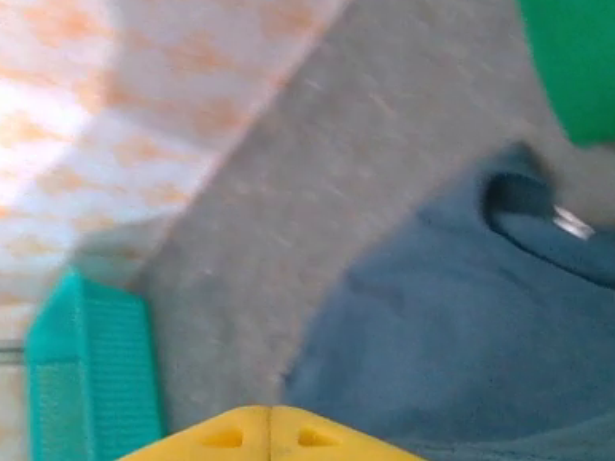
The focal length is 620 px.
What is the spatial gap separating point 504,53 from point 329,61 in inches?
7.40

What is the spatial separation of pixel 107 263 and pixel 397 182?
0.51 metres

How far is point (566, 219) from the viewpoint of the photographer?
14.59 inches

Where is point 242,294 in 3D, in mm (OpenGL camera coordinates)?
(-68, -66, -649)

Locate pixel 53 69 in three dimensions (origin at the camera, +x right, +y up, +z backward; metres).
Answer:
(-0.227, 0.144, -0.537)

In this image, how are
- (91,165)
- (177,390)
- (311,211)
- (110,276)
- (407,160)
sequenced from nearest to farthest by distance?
(407,160)
(311,211)
(91,165)
(177,390)
(110,276)

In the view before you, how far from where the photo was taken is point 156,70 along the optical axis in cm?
57.5

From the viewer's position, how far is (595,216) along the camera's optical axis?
364 millimetres

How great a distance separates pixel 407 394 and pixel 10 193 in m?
0.47

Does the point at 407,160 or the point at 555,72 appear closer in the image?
the point at 555,72

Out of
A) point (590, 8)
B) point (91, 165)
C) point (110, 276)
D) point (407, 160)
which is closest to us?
point (590, 8)

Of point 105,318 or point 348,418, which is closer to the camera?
point 348,418

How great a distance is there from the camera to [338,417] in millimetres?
505

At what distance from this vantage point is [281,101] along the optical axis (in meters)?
0.62

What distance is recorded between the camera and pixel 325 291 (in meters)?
0.55

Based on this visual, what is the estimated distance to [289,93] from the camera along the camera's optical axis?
2.005 feet

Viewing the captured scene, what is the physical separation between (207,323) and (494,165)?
0.40 m

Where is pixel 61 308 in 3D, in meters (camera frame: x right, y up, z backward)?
(-0.344, -0.109, -0.855)

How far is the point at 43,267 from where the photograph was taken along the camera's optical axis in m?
0.81

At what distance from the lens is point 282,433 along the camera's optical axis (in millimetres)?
81

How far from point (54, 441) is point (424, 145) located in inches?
27.78

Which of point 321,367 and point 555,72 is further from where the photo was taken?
point 321,367

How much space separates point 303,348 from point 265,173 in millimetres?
188
